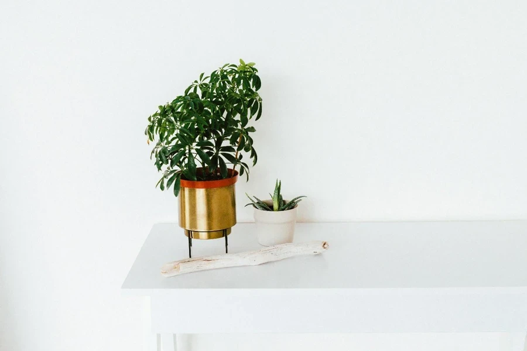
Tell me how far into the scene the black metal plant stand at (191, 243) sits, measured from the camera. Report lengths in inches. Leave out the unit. 71.3
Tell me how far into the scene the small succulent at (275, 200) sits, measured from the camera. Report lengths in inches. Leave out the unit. 73.7
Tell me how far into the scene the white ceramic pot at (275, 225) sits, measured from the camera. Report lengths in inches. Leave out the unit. 72.3
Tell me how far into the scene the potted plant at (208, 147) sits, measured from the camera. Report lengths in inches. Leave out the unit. 70.8
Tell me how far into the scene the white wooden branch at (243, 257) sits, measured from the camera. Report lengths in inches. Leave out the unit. 69.1
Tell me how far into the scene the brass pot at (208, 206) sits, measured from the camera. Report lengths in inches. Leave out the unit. 69.7
